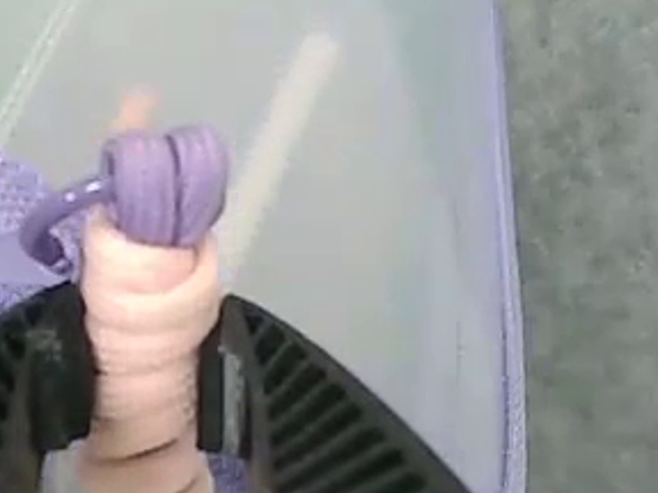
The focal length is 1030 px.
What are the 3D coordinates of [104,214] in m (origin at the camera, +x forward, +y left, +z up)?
(0.108, 0.024, 0.003)

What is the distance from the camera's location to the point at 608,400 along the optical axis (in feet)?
1.12

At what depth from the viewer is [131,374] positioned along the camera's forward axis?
0.374 feet

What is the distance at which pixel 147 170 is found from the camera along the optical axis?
10.1 centimetres

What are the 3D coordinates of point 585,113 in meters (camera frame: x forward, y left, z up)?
(0.339, -0.082, 0.043)

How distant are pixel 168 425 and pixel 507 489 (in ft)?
0.74

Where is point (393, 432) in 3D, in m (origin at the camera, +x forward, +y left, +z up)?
(0.103, -0.006, -0.018)

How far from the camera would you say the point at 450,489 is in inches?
3.78

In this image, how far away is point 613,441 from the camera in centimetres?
34.3

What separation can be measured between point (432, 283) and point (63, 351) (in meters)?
0.21

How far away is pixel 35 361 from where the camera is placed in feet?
0.35

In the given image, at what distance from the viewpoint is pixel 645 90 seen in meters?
0.35

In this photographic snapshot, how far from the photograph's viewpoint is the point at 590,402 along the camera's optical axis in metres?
0.34

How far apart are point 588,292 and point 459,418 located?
6.1 centimetres

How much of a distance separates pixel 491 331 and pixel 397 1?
10.5cm

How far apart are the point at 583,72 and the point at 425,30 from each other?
5.6 cm

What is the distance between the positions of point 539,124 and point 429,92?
39 millimetres

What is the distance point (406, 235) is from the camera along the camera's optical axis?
1.029 feet
